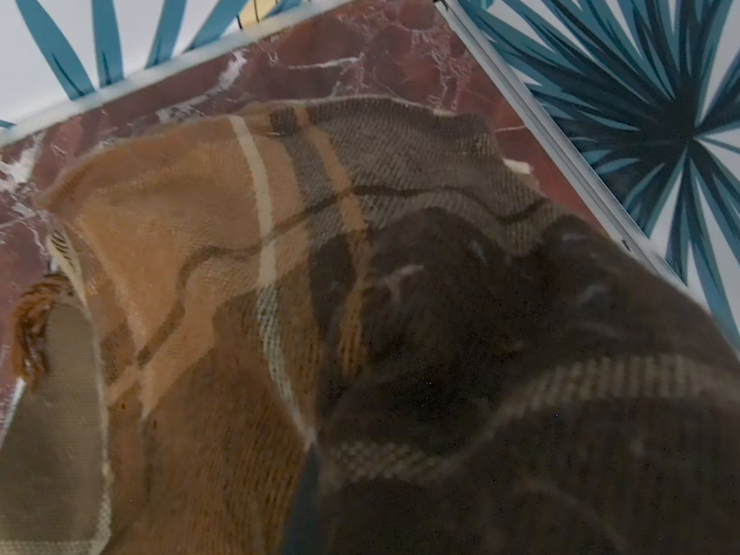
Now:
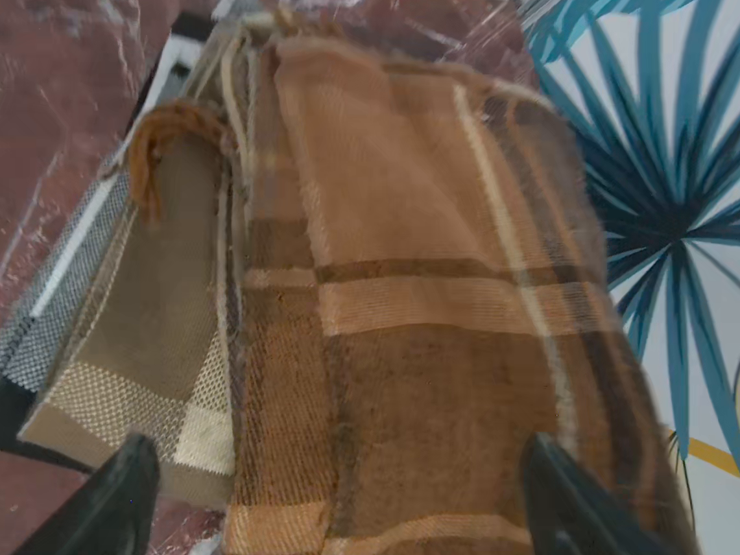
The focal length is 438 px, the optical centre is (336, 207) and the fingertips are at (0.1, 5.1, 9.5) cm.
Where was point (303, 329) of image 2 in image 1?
[134, 423]
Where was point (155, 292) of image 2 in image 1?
[45, 452]
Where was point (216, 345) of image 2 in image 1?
[109, 476]
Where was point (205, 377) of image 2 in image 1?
[104, 511]
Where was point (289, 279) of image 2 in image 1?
[128, 380]
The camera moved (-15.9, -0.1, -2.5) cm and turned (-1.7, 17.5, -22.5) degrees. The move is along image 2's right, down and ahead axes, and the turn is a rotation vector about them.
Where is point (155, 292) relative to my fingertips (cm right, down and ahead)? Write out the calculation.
In image 1: (45, 452)
Lens distortion: small
With the camera's turn undone = (45, 452) rotated by (1.7, -17.5, 22.5) degrees = (-307, 315)
Parallax in x = -307 - 155 = -462 px
Pixels from centre = -307 - 336 = -643 px
Depth = (focal length × move right - pixels from centre × move ahead) / parallax = (438 × (-15.9) - (-643) × (-2.5)) / (-462) = (-6964.2 - 1607.5) / (-462) = -8571.7 / (-462) = 18.6 cm
Right of the camera ≈ -7.7 cm
Down from the camera ≈ 3.3 cm
From the fingertips = (right, down, depth) - fingertips = (-7.7, 3.3, 18.6) - (0.1, 5.1, 9.5) = (-7.8, -1.8, 9.1) cm
Is that point where the fingertips would close? no
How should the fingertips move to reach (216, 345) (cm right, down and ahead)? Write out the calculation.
In image 1: (109, 476)
Lens distortion: small
With the camera's turn undone = (109, 476) rotated by (1.7, -17.5, 22.5) degrees = (-212, 368)
Parallax in x = -212 - 216 = -428 px
Pixels from centre = -212 - 336 = -548 px
Depth = (focal length × move right - pixels from centre × move ahead) / parallax = (438 × (-15.9) - (-548) × (-2.5)) / (-428) = (-6964.2 - 1370) / (-428) = -8334.2 / (-428) = 19.5 cm
Right of the camera ≈ -5.3 cm
Down from the camera ≈ 5.7 cm
From the fingertips = (right, down, depth) - fingertips = (-5.3, 5.7, 19.5) - (0.1, 5.1, 9.5) = (-5.4, 0.6, 10.0) cm
Is that point where the fingertips would close? no
